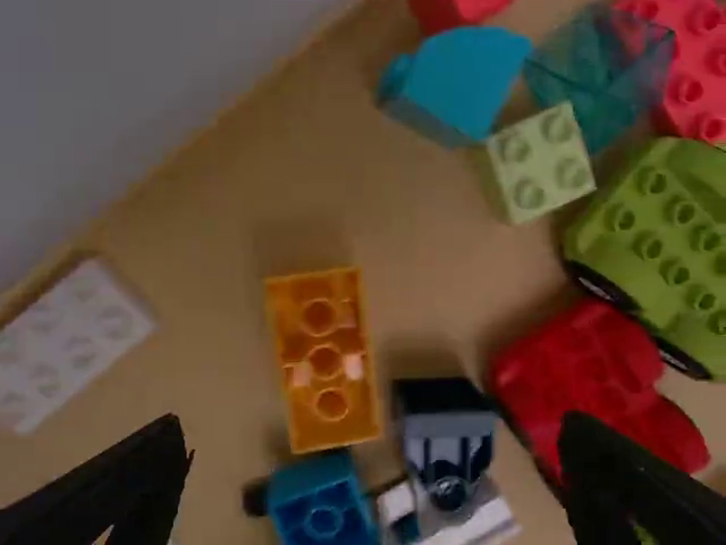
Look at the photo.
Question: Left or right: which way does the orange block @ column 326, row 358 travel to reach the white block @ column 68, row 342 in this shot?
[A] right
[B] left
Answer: [B]

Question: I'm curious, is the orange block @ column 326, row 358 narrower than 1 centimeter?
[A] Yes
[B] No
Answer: [B]

